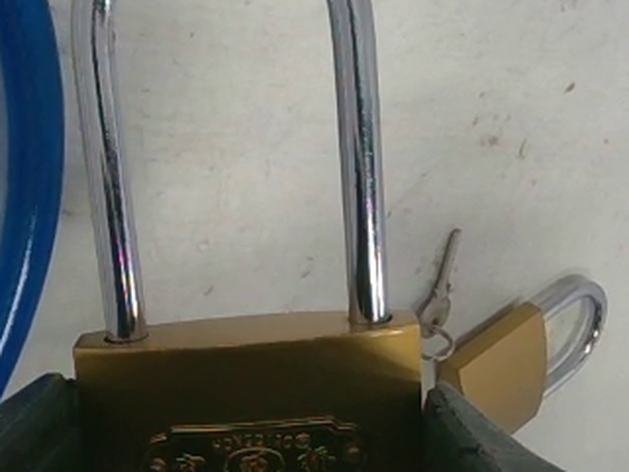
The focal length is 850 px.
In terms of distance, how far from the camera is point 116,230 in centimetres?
13.6

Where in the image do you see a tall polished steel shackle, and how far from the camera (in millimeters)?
(228, 79), 224 millimeters

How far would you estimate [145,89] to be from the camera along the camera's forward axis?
0.687 feet

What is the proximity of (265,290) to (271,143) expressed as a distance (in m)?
0.049

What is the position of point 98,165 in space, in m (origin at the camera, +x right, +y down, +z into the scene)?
(-0.034, -0.011, 0.134)

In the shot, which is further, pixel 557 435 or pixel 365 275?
pixel 557 435

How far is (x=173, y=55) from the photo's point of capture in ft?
0.691

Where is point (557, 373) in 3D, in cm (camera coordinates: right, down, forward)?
(11.5, 6.6, 40.3)

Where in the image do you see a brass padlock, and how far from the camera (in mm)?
[253, 457], 136 mm

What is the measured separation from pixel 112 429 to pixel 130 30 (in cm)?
10.3

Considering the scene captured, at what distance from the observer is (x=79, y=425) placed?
0.438ft

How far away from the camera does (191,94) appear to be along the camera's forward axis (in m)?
0.218

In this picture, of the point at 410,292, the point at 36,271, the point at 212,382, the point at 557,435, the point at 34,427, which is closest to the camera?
the point at 34,427

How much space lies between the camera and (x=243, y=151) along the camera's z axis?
23.7 cm

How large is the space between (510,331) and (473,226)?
0.176ft

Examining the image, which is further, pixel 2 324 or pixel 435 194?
pixel 435 194

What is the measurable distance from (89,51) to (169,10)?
0.080 metres

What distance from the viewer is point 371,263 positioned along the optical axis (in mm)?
138

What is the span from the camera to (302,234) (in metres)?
0.265
